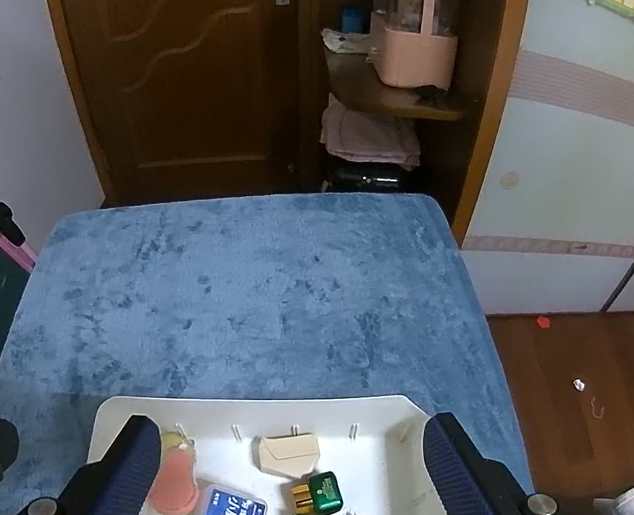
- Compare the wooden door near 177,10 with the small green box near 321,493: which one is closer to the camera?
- the small green box
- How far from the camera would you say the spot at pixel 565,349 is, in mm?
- approximately 1247mm
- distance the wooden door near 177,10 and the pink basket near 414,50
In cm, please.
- approximately 79.3cm
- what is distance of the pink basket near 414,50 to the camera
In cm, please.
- approximately 85.0cm
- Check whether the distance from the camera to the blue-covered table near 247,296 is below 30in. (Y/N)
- Y
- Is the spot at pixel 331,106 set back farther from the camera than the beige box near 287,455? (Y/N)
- Y
